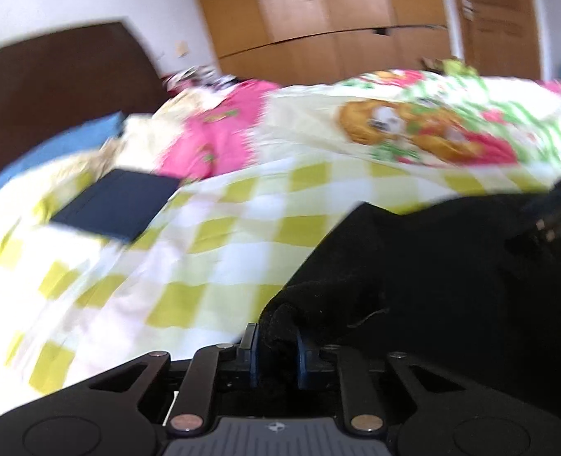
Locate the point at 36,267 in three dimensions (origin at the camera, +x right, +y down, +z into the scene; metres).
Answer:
(-0.338, 0.045, 0.325)

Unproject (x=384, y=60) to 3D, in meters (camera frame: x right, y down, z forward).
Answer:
(0.695, -1.146, 1.777)

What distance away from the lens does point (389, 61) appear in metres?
1.77

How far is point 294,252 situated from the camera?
0.31m

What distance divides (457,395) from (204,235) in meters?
0.34

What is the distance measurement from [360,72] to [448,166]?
5.740 ft

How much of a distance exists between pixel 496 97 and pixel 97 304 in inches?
40.58

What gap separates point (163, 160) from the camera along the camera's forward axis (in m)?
0.63

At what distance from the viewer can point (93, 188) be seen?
1.557 feet

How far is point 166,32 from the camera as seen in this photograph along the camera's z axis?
1395 mm

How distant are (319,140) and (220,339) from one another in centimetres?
44.3

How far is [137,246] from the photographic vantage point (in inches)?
14.72

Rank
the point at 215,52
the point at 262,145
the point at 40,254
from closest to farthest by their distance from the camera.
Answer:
the point at 40,254
the point at 262,145
the point at 215,52

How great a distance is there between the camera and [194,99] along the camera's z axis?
1.01 meters

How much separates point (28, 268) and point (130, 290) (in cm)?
19.0

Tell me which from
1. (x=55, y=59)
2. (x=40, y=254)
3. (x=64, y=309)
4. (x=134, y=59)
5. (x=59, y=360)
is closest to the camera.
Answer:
(x=59, y=360)

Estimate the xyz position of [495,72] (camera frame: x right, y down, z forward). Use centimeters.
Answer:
(189.2, -144.1, 197.6)

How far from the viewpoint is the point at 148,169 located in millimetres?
607

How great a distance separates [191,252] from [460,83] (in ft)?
3.02

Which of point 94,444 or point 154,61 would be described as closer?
point 94,444

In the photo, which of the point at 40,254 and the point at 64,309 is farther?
the point at 40,254

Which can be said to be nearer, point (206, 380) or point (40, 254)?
point (206, 380)

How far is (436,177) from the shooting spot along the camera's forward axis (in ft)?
1.26
